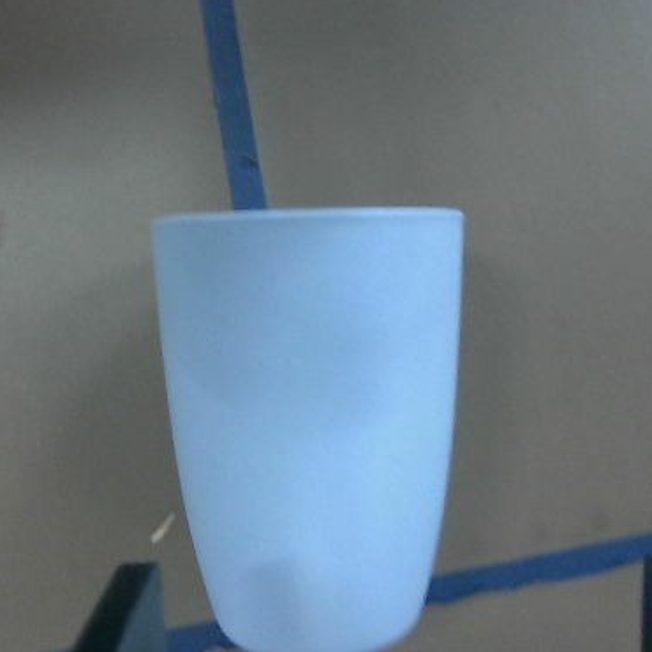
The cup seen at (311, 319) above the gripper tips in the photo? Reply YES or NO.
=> YES
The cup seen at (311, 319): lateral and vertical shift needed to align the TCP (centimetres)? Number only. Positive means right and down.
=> (-1.8, -4.9)
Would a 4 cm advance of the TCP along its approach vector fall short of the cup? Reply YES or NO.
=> NO
